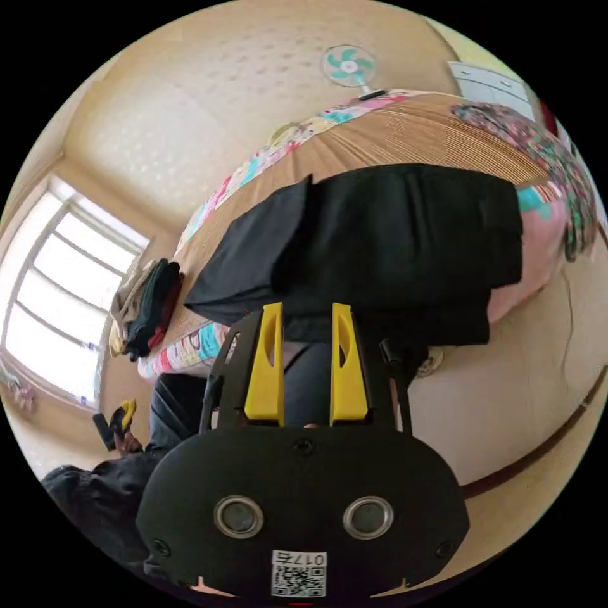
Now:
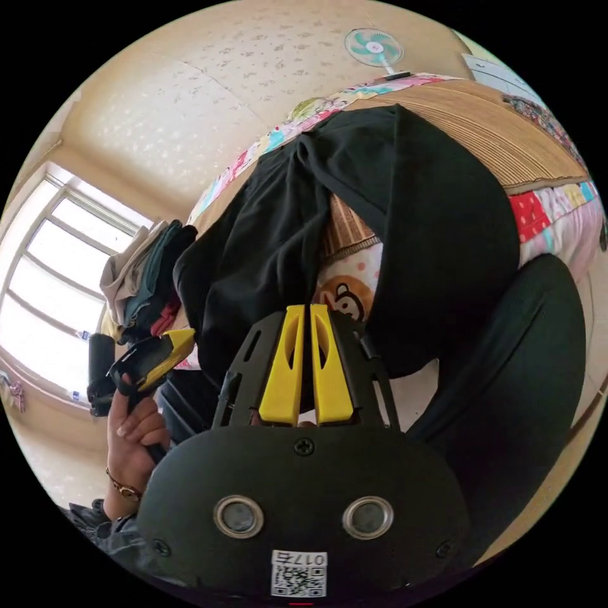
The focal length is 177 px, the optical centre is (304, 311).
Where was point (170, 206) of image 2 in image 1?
[165, 226]
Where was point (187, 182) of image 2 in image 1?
[179, 203]
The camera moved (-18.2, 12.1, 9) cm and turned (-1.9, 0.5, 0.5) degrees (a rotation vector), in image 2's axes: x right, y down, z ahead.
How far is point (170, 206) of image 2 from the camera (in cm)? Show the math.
Match in image 1: (165, 226)
Lens distortion: too large to triangulate
Estimated depth ≈ 146.3 cm
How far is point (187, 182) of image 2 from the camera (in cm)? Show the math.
Match in image 1: (179, 203)
Lens distortion: too large to triangulate
Estimated depth ≈ 129.0 cm
